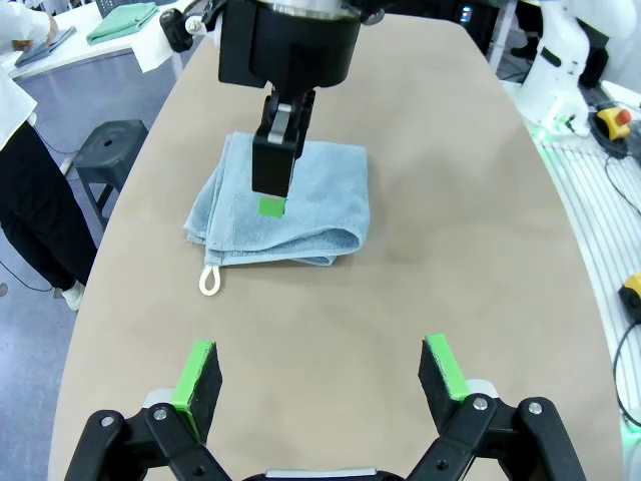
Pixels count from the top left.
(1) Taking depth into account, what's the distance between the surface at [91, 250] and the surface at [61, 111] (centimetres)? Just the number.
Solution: 184.7
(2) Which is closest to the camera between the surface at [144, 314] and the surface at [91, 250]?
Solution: surface at [144, 314]
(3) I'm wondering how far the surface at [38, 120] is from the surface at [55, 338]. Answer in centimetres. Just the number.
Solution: 187.4
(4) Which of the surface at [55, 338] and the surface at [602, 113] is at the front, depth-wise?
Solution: surface at [602, 113]
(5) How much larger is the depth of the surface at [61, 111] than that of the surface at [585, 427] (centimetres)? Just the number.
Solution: 178.8
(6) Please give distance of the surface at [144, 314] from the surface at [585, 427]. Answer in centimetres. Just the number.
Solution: 47.2
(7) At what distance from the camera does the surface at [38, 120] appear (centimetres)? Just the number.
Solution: 203.1
